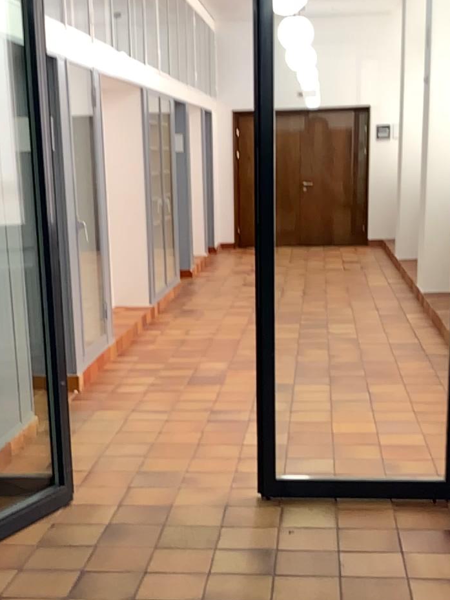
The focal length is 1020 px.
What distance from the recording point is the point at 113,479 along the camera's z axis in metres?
4.76

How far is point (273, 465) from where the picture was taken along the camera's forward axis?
4.73m

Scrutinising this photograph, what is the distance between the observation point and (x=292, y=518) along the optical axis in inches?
167

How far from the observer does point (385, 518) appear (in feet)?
13.9
